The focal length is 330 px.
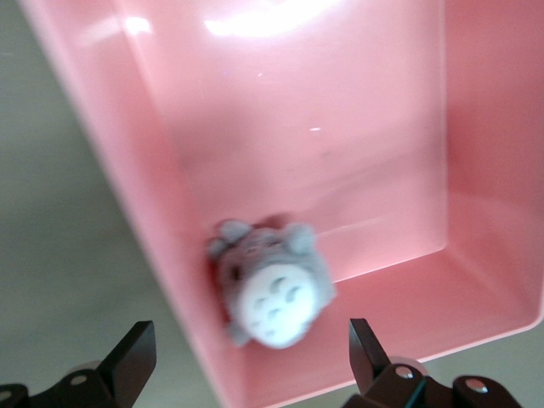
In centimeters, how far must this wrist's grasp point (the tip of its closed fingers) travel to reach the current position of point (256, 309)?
7.1

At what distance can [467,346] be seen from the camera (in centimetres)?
23.9

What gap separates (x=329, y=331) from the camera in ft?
0.914

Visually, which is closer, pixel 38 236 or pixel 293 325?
pixel 293 325

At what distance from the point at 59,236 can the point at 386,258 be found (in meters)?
0.288

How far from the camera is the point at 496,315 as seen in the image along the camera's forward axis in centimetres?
25.4

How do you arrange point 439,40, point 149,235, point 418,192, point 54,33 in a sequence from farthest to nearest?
point 418,192 → point 439,40 → point 149,235 → point 54,33

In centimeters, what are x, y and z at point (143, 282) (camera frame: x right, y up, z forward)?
(-11.5, -6.8, 28.8)

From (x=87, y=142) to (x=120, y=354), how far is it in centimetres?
17.2

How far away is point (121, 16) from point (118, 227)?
0.499ft

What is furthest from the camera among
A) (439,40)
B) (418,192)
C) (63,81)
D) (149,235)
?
(418,192)

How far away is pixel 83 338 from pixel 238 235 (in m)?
0.179

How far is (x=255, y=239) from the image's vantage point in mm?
251

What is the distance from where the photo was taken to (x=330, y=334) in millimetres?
275

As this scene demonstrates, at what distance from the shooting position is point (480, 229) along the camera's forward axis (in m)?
0.273

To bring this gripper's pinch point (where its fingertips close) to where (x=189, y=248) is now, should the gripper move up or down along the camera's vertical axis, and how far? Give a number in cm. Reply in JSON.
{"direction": "up", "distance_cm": 3.0}

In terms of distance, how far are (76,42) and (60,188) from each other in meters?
0.139

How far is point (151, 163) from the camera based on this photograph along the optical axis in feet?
0.649

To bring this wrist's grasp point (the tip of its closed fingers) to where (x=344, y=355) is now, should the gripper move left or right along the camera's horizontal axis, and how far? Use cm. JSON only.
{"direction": "right", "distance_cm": 6.6}

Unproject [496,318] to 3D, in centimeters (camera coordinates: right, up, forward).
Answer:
(17.3, -8.8, 25.2)

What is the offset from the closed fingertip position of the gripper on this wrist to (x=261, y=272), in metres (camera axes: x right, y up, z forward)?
(0.002, 0.013, 0.067)

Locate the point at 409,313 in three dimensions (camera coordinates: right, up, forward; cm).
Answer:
(11.4, -9.1, 27.5)

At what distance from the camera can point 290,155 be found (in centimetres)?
26.4

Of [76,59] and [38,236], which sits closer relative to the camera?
[76,59]

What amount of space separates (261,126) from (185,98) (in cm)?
5.8

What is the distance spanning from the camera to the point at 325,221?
29.2 cm
